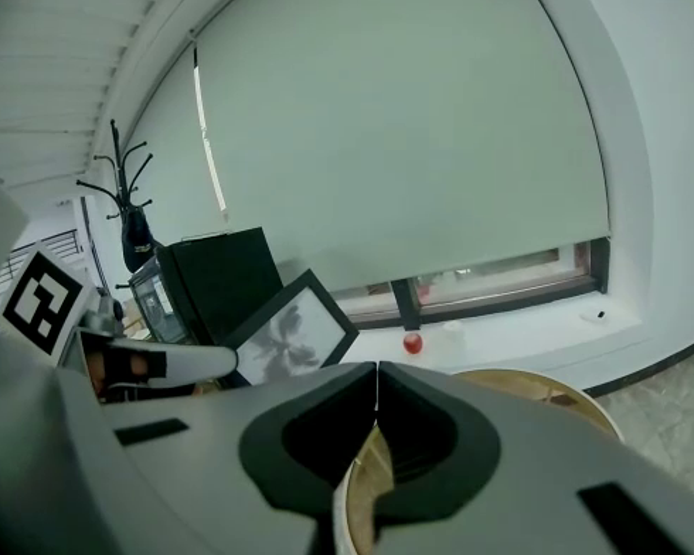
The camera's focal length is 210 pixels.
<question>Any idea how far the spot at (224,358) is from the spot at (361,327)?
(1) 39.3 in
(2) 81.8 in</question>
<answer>1</answer>
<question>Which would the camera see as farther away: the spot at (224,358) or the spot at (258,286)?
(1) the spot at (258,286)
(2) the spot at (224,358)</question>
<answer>1</answer>
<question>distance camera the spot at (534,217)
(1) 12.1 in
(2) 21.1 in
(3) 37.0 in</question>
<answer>2</answer>
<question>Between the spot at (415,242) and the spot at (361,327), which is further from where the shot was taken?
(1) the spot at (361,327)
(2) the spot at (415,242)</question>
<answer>1</answer>
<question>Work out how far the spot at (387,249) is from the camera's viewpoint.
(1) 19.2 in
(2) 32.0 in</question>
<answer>2</answer>
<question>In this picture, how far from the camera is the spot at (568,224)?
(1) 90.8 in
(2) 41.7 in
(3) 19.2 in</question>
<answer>3</answer>
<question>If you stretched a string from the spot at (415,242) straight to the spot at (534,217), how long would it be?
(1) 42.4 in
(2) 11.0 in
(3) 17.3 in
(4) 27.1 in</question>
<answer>3</answer>
